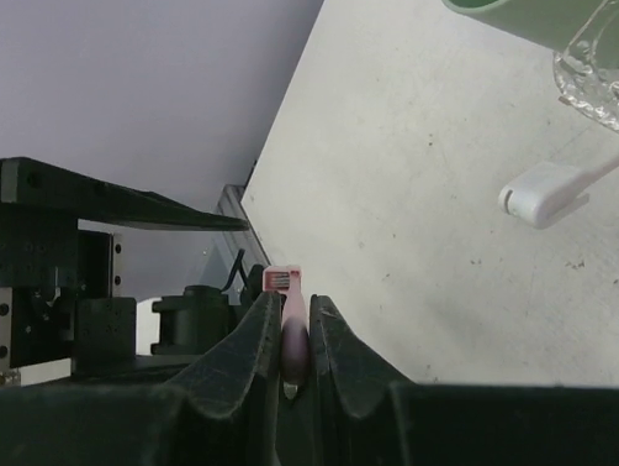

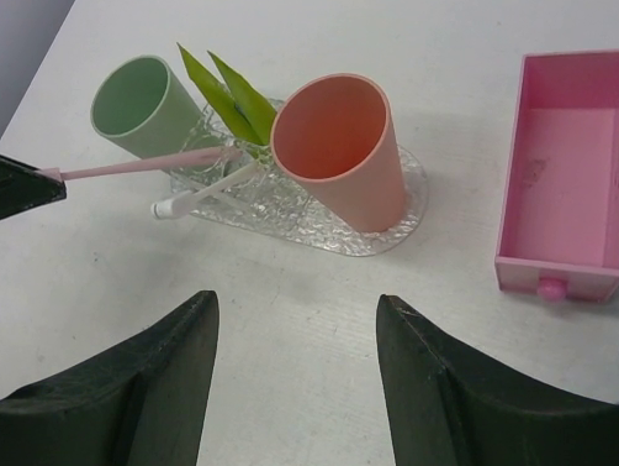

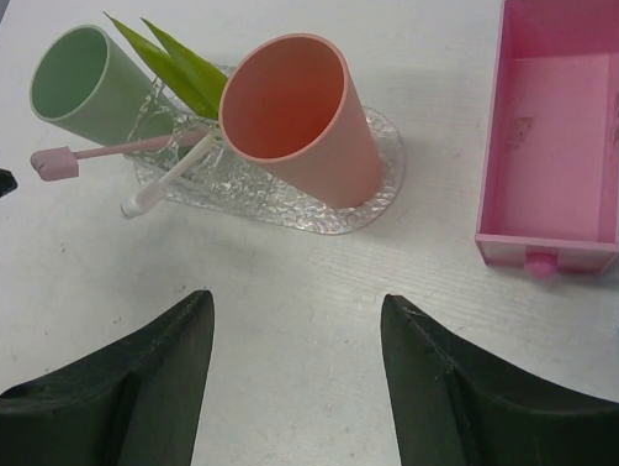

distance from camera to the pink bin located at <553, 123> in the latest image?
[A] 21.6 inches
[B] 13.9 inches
B
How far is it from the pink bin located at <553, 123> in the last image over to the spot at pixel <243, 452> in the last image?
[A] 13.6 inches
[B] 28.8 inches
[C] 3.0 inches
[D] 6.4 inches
A
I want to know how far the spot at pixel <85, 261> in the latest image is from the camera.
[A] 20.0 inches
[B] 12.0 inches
A
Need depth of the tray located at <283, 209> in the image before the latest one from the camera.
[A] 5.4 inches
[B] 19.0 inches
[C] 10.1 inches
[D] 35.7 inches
B
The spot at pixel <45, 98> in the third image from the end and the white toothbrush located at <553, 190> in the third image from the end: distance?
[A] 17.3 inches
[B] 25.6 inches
B
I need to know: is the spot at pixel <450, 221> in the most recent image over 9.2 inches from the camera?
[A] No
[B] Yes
B
